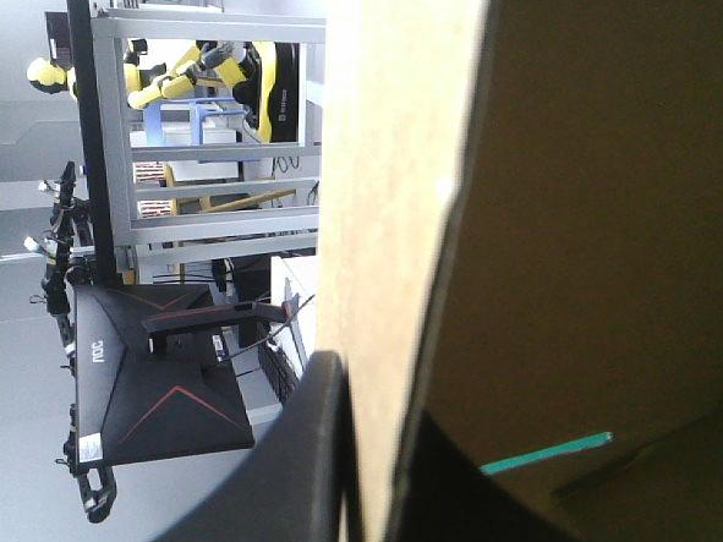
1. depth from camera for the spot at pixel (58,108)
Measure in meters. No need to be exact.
~3.40 meters.
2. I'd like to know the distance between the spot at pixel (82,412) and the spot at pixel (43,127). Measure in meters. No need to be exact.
~3.15 meters.
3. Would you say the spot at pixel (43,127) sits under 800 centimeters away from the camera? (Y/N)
Y.
